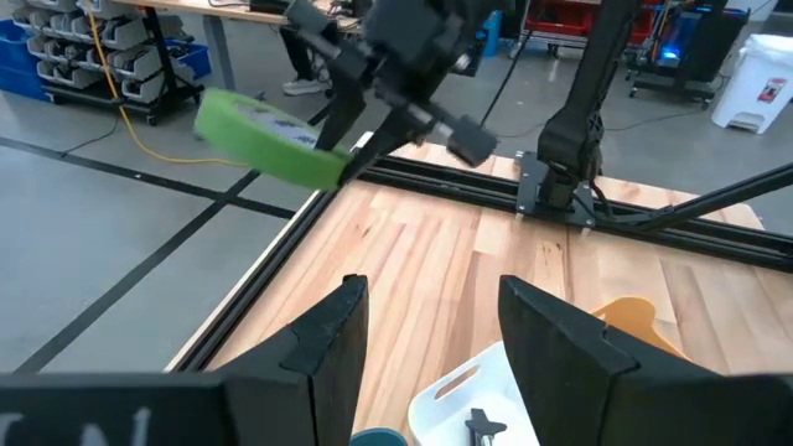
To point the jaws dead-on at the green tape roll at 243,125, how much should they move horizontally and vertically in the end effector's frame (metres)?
Left: 0.109 m and up: 0.029 m
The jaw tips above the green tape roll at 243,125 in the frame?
No
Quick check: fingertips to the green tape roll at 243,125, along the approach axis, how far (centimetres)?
16.0 cm
